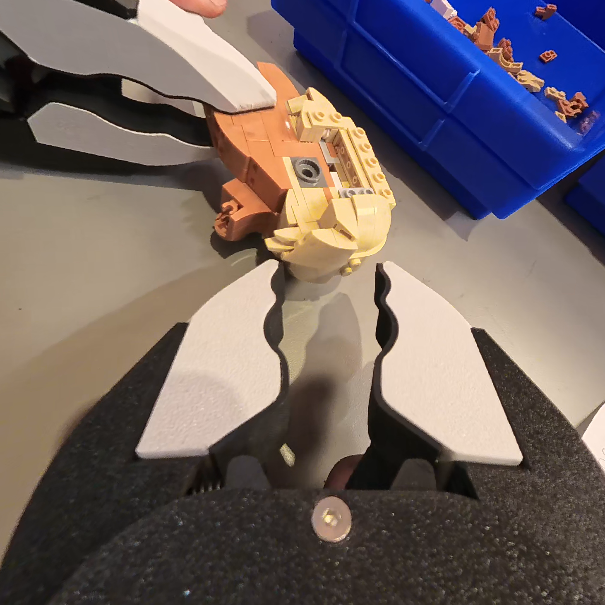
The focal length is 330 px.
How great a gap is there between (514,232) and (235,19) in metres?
0.252

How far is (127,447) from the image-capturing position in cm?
6.7

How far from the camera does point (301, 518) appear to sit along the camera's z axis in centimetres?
5.2

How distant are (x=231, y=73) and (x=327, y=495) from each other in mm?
140

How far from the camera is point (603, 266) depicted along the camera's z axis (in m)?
0.220

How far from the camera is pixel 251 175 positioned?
0.457 feet

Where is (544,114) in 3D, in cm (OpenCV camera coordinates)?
(11.3, -8.8, 14.0)

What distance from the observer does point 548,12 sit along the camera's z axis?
274mm

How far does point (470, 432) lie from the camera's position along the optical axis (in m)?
0.065

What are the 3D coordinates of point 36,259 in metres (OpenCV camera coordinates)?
(-0.113, -0.019, 0.155)

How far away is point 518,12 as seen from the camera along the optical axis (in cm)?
27.6

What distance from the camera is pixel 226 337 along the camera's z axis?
91 mm

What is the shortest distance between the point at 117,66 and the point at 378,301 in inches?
4.80

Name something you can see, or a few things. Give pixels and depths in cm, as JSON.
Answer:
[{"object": "grey table", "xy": [42, 276], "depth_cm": 15.3}, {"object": "blue bin", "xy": [429, 70], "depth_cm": 16.0}]

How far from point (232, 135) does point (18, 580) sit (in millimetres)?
134
